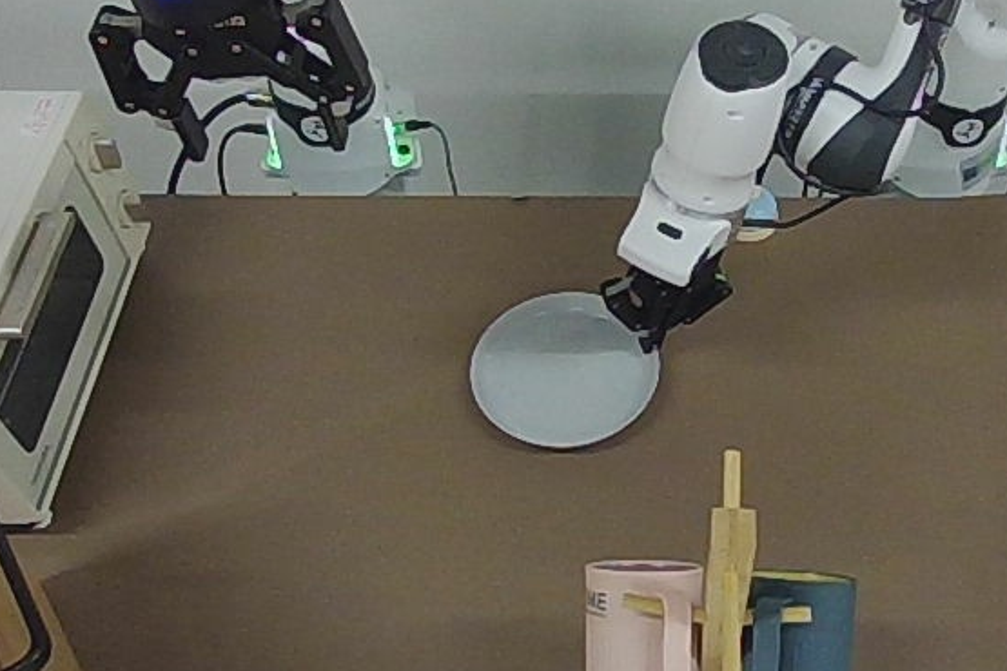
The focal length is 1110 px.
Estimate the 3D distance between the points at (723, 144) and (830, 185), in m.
0.118
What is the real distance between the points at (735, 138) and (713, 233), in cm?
9.5
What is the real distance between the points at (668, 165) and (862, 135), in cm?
15.6
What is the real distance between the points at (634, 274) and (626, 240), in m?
0.110
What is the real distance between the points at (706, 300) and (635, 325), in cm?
7.2
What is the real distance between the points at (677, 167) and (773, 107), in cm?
9.3
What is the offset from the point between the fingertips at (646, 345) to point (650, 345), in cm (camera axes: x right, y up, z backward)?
0.4, -0.1, 1.9
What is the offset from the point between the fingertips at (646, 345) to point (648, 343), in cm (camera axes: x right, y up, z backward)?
0.2, 0.1, 2.3
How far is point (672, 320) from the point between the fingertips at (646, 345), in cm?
5.5
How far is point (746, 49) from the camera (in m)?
0.831
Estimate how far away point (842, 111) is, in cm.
88.2
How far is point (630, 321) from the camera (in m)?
1.049
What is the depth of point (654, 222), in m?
0.914
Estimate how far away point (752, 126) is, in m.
0.839
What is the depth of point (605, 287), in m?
1.024
